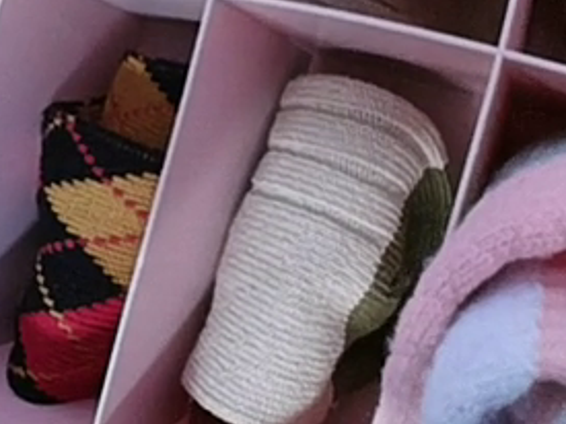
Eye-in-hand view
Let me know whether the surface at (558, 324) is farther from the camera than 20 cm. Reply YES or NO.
NO
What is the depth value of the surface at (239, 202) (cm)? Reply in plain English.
In this image, the depth of the surface at (239, 202) is roughly 16.2 cm.
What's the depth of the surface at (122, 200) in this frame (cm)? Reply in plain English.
From the lens, the surface at (122, 200) is about 16.1 cm away.
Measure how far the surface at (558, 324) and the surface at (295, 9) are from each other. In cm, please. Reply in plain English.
The Euclidean distance from the surface at (558, 324) to the surface at (295, 9) measures 7.7 cm.
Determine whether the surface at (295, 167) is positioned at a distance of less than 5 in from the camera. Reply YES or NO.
NO
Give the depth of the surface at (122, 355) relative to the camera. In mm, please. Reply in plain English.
From where the picture was taken, the surface at (122, 355) is about 146 mm away.
